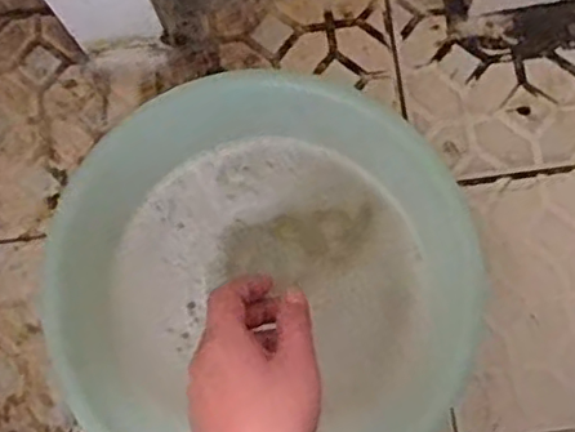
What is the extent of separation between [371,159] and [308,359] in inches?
12.42

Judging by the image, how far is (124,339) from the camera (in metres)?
0.718

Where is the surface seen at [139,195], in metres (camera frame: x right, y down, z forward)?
(-0.142, -0.020, 0.760)

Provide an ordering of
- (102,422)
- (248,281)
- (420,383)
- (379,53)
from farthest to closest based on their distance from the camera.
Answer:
(379,53) → (420,383) → (102,422) → (248,281)

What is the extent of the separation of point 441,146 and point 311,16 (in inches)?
7.96

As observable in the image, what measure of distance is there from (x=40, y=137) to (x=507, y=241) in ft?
1.647

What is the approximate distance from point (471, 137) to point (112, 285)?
0.389m

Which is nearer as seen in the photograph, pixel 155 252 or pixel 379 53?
pixel 155 252

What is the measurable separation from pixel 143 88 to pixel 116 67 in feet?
0.133

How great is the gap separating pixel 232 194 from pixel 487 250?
262 millimetres

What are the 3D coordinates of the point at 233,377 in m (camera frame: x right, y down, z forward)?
(-0.030, 0.091, 0.449)

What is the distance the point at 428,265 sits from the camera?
2.451 ft

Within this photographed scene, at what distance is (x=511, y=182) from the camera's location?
31.46 inches

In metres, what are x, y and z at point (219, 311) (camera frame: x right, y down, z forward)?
(-0.042, 0.059, 0.487)

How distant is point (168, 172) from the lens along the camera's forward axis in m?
0.776

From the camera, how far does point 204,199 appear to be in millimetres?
776

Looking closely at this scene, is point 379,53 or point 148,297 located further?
point 379,53

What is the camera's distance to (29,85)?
2.824ft

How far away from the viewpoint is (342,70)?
33.14 inches

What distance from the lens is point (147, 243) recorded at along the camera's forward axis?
75.8 centimetres

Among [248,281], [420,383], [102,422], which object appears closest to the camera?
[248,281]

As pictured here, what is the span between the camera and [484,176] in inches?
31.49

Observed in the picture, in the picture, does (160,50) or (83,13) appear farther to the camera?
(160,50)
